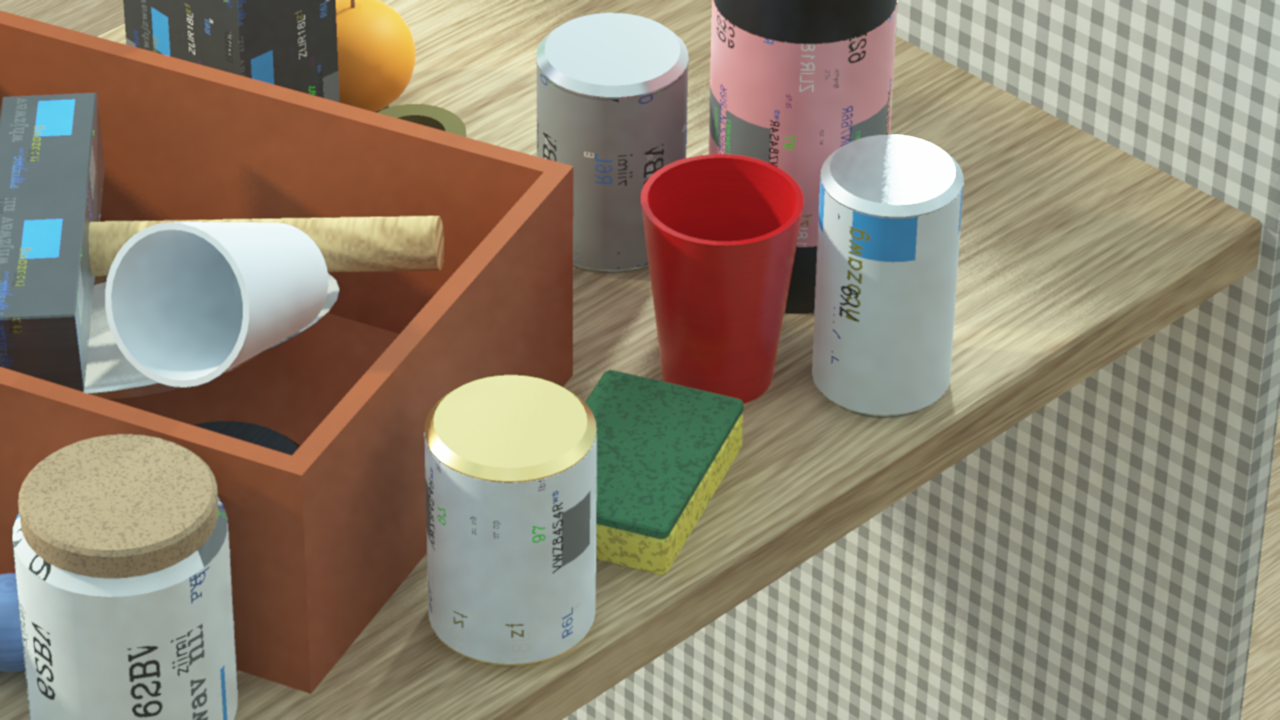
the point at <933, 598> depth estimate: 2.52 meters.
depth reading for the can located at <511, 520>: 1.85 meters.
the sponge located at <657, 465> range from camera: 1.98 meters.
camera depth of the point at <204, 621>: 1.81 meters.
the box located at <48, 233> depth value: 1.97 meters.
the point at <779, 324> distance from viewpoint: 2.05 meters.
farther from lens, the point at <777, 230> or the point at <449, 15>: The point at <449, 15>.
